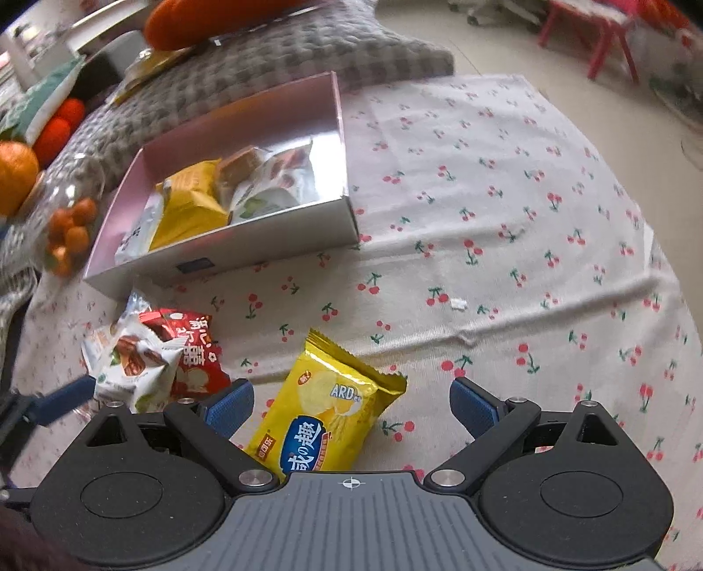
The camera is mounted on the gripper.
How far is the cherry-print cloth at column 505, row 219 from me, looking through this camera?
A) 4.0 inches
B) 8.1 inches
B) 8.1 inches
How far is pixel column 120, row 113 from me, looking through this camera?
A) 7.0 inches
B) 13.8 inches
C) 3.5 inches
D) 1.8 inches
B) 13.8 inches
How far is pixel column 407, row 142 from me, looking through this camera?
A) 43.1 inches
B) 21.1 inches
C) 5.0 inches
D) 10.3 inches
D) 10.3 inches
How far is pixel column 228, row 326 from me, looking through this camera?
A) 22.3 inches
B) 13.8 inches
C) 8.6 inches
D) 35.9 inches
C) 8.6 inches
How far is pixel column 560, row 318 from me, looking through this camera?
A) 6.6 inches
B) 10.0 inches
A) 6.6 inches
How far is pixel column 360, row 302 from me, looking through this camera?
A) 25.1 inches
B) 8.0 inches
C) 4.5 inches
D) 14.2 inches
B) 8.0 inches
